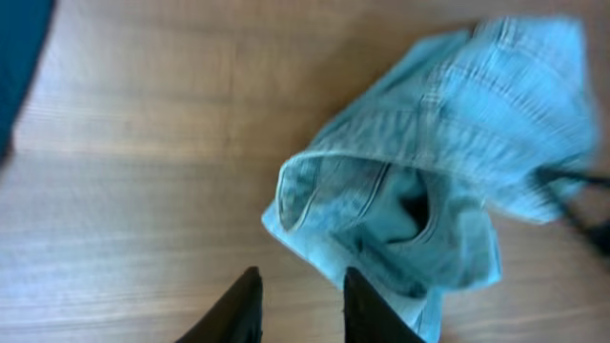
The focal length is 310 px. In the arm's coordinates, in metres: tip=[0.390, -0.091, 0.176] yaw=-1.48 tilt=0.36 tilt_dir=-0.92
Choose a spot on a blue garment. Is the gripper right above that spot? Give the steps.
Blue garment: pixel (475, 114)
Where the gripper would land: (239, 154)
Gap right in the image ≈ 0.188 m
Gap up in the image ≈ 0.037 m
Image right, in the arm's axes = (cos(yaw), sin(yaw)) = (cos(-1.48), sin(-1.48)) = (0.091, -0.996)
Image up, in the arm's axes = (-sin(yaw), cos(yaw)) = (0.996, 0.091)
Move = gap right × image right + gap up × image up = 0.188 × (0.091, -0.996) + 0.037 × (0.996, 0.091) = (0.054, -0.184) m
Goal = tip + move = (0.390, -0.091) + (0.054, -0.184) = (0.444, -0.275) m
Distance to move = √(0.054² + (-0.184)²) = 0.192 m
Lined up (within 0.02 m)? 0.192 ≥ 0.02, so no
